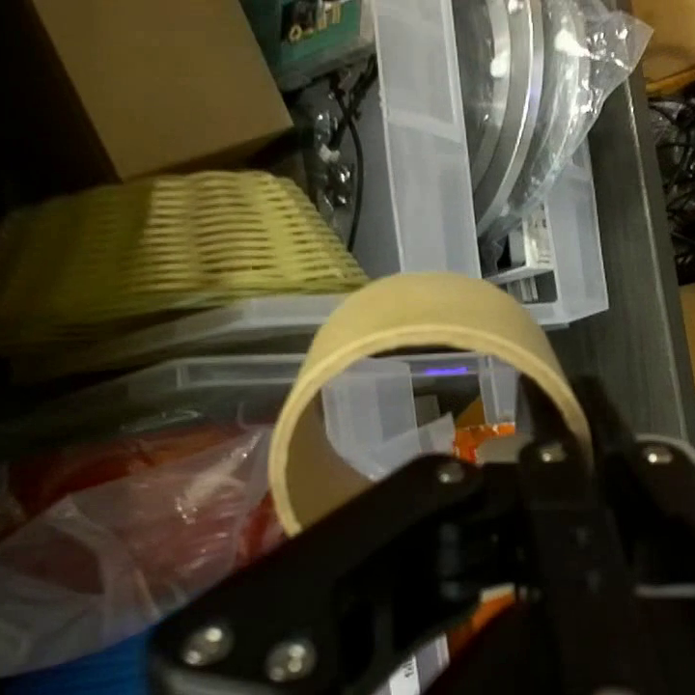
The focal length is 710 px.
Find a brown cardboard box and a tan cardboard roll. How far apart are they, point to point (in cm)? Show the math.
Brown cardboard box: at (143, 78), depth ≈ 33.1 cm
Tan cardboard roll: at (430, 310), depth ≈ 15.4 cm
Offset in the image plane ≈ 18.0 cm
Depth offset = 33.1 - 15.4 = 17.7 cm
Straight-line distance = sqrt(offset in the image plane^2 + depth offset^2) = sqrt(18.0^2 + 17.7^2) = 25.2 cm
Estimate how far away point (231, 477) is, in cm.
30.1
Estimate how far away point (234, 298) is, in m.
0.283
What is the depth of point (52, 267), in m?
0.302
